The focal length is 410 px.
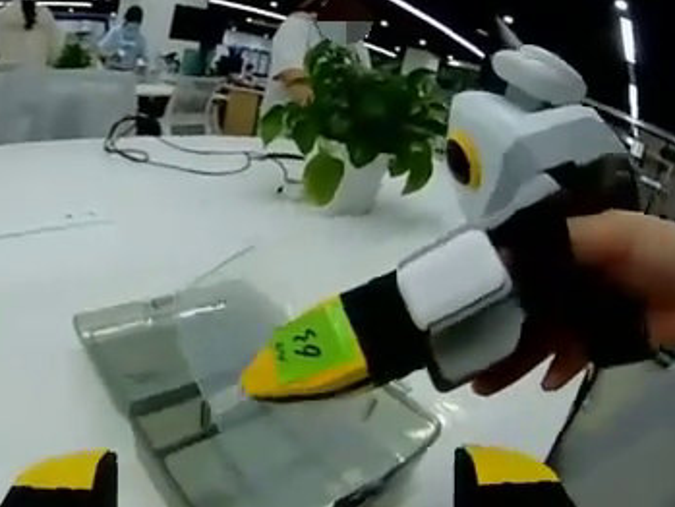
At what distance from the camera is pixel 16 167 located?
2.085 feet

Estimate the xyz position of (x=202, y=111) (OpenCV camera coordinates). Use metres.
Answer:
(-1.069, -1.173, 3.048)

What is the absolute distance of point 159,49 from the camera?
160.13 inches

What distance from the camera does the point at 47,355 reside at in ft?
0.841

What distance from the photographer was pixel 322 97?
2.308 feet

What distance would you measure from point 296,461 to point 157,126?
2.952 meters

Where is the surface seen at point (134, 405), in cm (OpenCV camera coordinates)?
(-11.4, 8.7, 20.1)

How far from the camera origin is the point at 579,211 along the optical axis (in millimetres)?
137

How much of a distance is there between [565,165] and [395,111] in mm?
576

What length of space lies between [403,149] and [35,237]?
59.3 centimetres

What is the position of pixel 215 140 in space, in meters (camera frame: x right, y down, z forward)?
(-0.364, -0.351, 1.175)

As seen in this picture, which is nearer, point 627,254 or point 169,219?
point 627,254

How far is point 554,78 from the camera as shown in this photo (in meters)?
0.148

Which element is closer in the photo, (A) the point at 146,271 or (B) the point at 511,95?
(B) the point at 511,95

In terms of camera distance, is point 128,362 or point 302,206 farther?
point 302,206

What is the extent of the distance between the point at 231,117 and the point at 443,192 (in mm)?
3510

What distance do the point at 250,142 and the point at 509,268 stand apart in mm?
1259

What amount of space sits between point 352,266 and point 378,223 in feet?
0.760

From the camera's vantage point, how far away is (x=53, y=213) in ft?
1.579

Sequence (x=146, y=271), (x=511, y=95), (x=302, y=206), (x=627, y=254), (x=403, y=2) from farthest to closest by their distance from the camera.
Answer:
(x=403, y=2) > (x=302, y=206) > (x=146, y=271) > (x=511, y=95) > (x=627, y=254)

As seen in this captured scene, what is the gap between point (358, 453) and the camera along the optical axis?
10.31 inches

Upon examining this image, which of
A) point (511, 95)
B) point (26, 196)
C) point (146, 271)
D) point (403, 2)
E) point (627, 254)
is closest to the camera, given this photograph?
point (627, 254)

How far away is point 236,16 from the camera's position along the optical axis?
16.831ft
